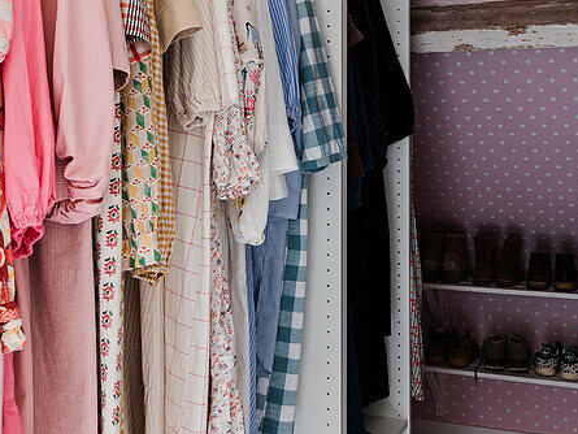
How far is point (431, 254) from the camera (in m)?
3.131
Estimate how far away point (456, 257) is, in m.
3.064
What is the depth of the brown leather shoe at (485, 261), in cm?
306.2
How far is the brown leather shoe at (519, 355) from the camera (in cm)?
302.9
